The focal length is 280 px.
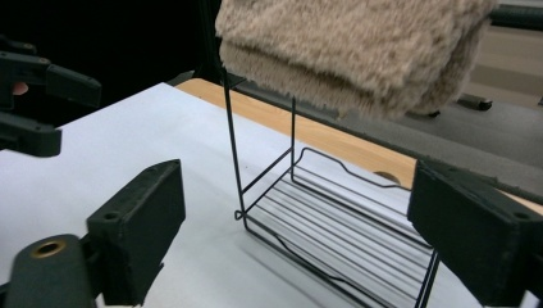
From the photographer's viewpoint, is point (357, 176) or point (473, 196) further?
point (357, 176)

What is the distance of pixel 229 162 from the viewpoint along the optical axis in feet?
1.483

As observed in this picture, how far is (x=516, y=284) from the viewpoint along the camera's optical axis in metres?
0.065

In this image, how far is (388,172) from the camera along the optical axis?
44.9cm

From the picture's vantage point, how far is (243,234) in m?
0.345

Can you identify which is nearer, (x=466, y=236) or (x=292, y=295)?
(x=466, y=236)

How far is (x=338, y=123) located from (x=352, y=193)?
1.258 m

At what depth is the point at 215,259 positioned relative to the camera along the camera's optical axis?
12.56 inches

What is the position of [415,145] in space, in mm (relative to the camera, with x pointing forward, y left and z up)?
(1438, -750, 41)

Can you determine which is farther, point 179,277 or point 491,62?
point 491,62

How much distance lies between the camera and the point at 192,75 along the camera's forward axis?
6.012ft

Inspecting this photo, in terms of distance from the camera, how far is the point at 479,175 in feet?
4.110

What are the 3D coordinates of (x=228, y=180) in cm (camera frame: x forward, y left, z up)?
(41.9, 6.4, -4.0)

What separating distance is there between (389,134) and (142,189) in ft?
5.279

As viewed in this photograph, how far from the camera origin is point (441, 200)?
0.084 m

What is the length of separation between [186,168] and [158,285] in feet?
0.616

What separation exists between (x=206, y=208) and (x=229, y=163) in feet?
0.307

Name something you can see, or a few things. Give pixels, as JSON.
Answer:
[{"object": "towel", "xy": [346, 51]}]
